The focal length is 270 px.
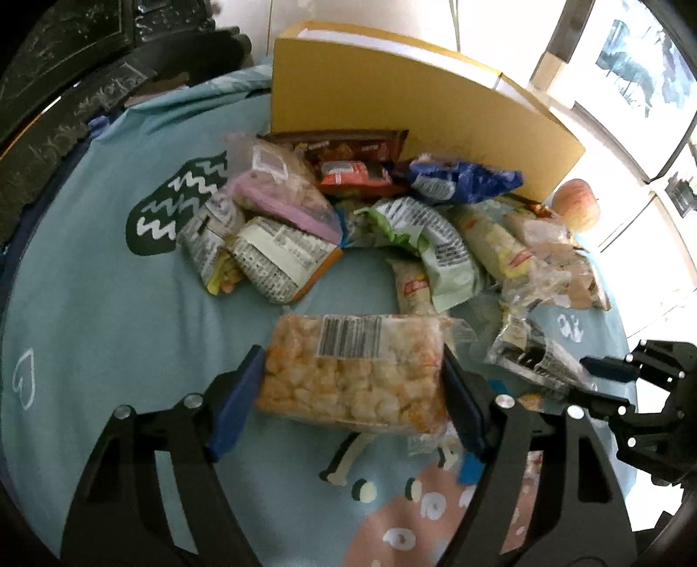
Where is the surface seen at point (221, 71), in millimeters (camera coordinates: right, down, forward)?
(-182, -297, 269)

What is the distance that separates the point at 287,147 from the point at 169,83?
0.992 ft

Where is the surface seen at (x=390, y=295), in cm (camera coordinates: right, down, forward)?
(2.9, 1.2, 17.9)

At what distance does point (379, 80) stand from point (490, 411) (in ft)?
0.696

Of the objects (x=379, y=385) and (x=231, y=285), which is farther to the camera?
(x=231, y=285)

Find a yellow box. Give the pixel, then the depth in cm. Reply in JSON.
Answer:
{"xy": [413, 113], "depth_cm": 18.5}

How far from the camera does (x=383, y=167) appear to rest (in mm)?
201

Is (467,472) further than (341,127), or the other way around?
(341,127)

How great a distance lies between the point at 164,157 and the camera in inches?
8.34

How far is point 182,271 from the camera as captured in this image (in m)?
0.157

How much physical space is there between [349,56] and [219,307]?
194 millimetres

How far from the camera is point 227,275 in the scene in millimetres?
145

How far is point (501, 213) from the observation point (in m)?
0.257

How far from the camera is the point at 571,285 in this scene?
14.8 centimetres

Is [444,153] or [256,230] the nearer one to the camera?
[256,230]

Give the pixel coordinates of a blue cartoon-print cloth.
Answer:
[87,305]

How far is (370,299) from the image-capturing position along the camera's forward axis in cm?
17.4

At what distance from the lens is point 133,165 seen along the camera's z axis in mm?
199

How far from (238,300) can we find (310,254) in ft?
0.175
